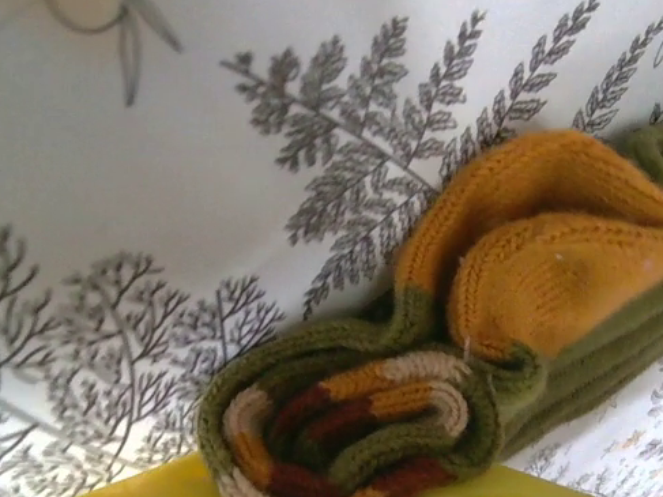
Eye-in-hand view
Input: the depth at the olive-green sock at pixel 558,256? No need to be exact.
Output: 85 mm
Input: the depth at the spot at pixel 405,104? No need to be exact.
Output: 70 mm
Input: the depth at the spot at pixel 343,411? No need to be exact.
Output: 77 mm
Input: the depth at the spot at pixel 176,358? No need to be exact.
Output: 74 mm
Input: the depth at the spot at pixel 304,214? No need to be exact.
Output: 71 mm
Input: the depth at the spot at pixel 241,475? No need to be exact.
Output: 69 mm
